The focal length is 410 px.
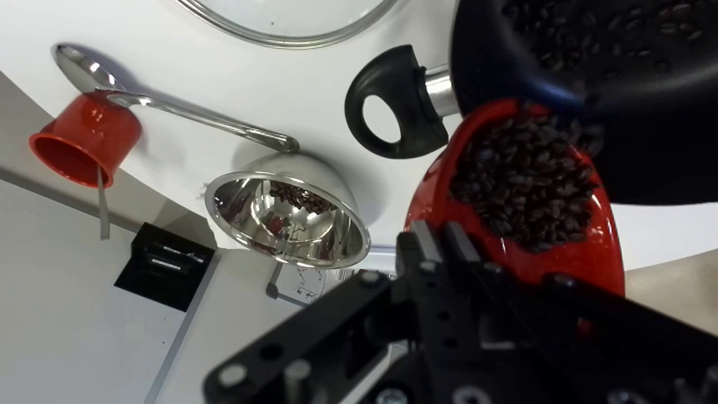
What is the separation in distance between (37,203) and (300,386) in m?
1.36

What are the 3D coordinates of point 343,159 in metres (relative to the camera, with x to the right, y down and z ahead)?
(-0.018, -0.050, 0.486)

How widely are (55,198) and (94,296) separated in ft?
1.00

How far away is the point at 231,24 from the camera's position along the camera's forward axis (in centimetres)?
36.5

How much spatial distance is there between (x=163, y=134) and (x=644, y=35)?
1.663 feet

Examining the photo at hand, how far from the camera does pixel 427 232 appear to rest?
0.512 ft

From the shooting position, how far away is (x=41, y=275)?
1069 mm

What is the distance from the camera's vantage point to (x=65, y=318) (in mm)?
1052

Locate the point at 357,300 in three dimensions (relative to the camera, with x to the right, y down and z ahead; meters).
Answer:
(0.000, 0.027, 0.112)

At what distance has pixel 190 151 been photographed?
1.761ft

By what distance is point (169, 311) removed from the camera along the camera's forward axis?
1.15 meters

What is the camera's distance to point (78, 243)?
113.3cm

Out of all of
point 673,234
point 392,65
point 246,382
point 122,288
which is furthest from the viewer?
point 122,288

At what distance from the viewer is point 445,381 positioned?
0.252ft

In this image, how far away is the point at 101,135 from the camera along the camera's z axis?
0.46 meters

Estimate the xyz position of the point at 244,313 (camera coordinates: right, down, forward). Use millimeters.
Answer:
(-341, 335, 1236)

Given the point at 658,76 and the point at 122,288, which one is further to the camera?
the point at 122,288

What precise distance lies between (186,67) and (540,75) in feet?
1.10

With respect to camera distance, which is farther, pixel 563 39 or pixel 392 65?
pixel 563 39

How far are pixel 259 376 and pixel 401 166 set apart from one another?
1.305ft

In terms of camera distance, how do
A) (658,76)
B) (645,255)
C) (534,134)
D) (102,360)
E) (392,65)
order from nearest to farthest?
1. (534,134)
2. (392,65)
3. (658,76)
4. (645,255)
5. (102,360)

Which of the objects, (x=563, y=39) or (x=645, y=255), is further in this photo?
(x=645, y=255)

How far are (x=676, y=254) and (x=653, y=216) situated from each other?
3.18 inches
